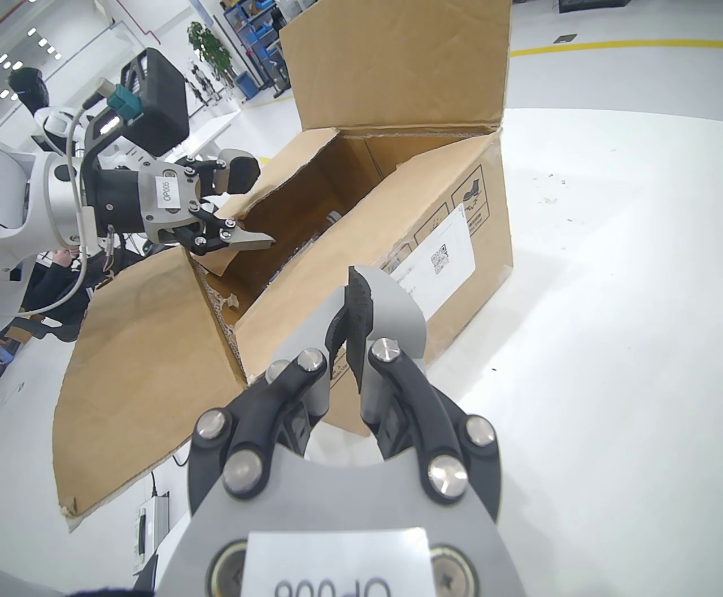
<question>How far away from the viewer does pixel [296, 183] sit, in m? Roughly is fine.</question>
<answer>Looks like 0.36 m.</answer>
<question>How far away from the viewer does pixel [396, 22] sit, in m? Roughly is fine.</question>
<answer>Looks like 0.20 m.</answer>
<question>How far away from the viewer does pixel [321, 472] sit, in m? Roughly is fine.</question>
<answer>Looks like 0.06 m.</answer>
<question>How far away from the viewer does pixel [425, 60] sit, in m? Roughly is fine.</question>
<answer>Looks like 0.20 m.</answer>
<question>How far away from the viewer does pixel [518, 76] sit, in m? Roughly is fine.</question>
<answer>Looks like 1.54 m.</answer>
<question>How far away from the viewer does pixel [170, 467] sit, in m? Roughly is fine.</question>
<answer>Looks like 1.18 m.</answer>
